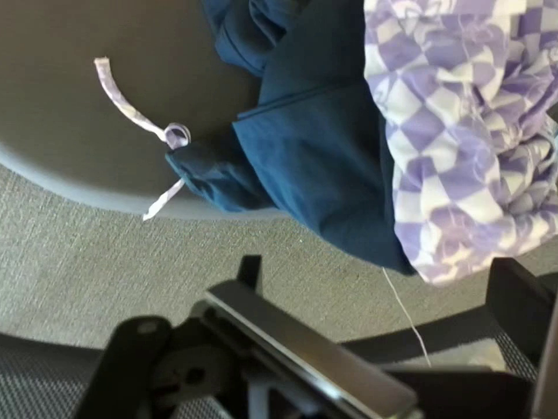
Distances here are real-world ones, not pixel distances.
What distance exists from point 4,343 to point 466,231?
0.294 metres

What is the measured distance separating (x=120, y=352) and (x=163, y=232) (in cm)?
126.5

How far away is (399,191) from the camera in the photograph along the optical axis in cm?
21.8

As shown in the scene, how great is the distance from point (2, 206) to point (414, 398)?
138.8 cm

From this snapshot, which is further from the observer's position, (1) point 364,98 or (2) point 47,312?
(2) point 47,312

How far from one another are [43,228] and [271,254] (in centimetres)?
67.9

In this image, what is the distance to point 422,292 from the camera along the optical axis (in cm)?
159.9

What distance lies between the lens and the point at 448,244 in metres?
0.218

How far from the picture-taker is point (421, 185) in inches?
8.30

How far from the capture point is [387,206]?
0.760ft

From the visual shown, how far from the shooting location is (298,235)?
4.558 ft

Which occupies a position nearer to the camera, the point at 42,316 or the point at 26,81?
the point at 26,81

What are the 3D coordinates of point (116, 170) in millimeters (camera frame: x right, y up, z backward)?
(-133, 32, -357)

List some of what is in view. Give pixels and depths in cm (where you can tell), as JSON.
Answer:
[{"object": "garment", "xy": [446, 134]}, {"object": "seat", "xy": [39, 105], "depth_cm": 32.3}]

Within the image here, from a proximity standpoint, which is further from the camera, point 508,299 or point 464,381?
point 508,299

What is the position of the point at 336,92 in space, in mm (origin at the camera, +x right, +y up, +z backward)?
(32, 65, -237)

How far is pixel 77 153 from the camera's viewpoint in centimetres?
34.7

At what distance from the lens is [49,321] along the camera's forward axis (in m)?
1.479
